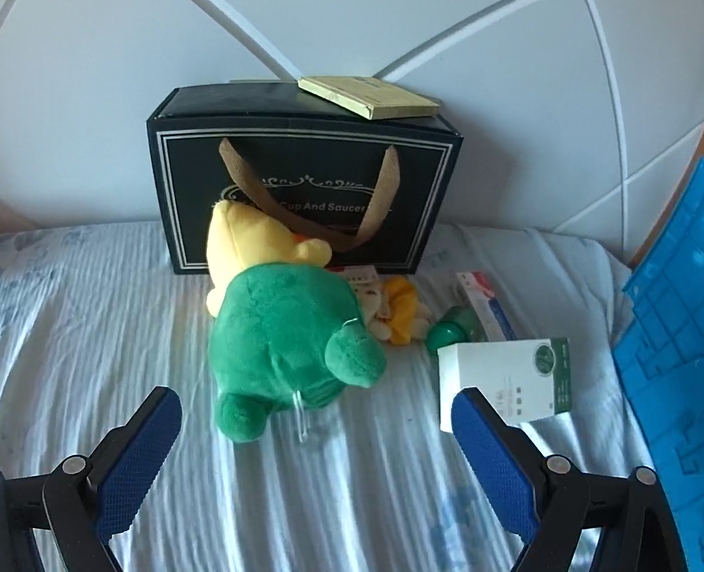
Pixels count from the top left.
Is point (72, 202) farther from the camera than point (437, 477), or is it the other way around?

point (72, 202)

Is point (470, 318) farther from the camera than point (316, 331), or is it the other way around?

point (470, 318)

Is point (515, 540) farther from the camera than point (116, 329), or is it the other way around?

point (116, 329)

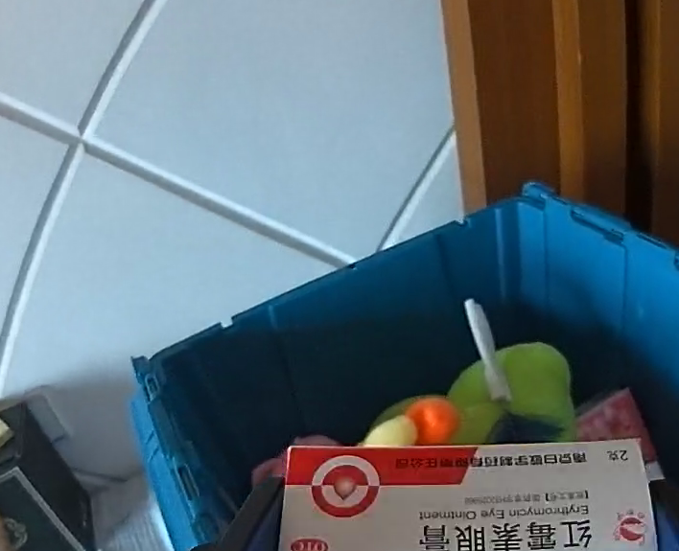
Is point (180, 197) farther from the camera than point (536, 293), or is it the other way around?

point (180, 197)

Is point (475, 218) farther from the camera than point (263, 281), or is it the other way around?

point (263, 281)

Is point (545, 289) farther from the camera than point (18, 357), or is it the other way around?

point (18, 357)

